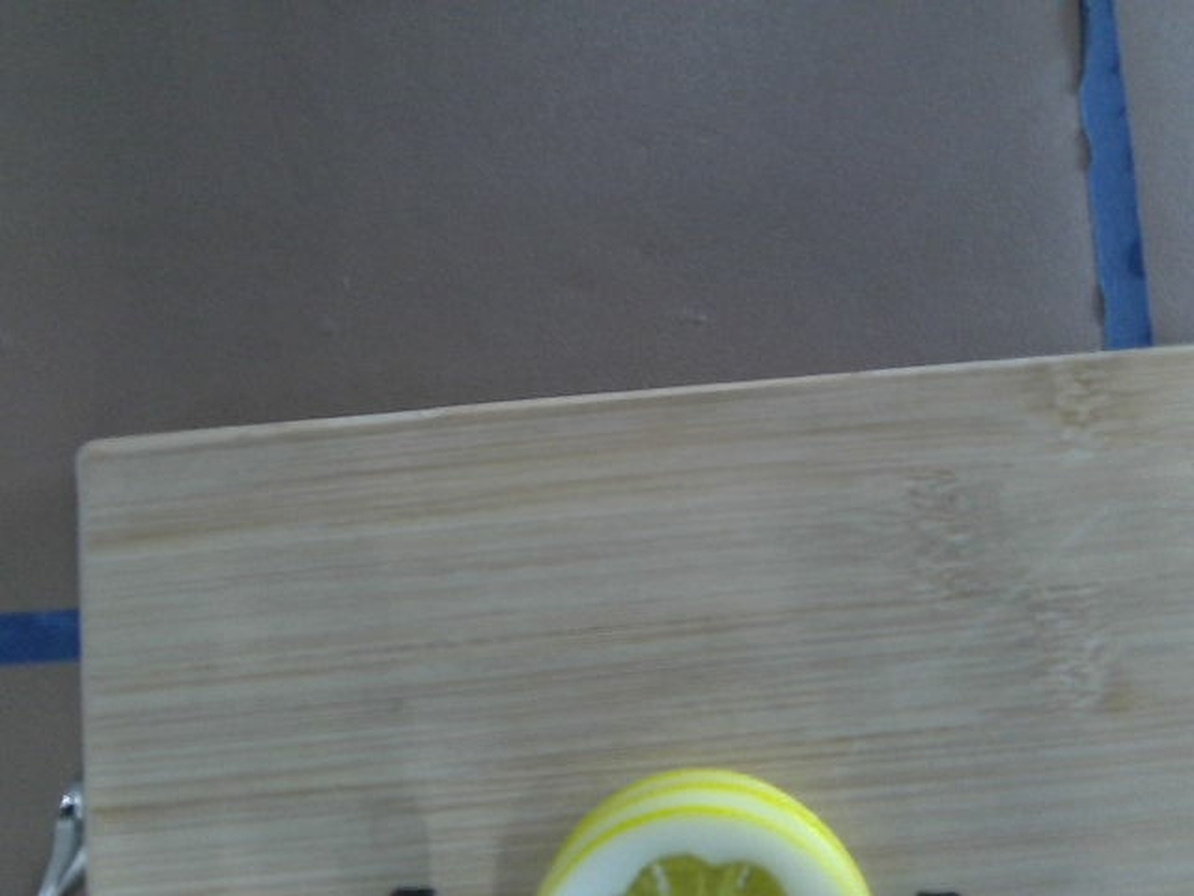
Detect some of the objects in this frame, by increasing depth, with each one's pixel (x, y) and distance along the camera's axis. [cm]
- yellow lemon slice: [685, 831]; 13.7 cm
- wooden cutting board: [948, 611]; 15.7 cm
- shiny metal object: [66, 868]; 15.8 cm
- blue tape strip: [25, 637]; 17.3 cm
- blue tape strip: [1103, 105]; 18.4 cm

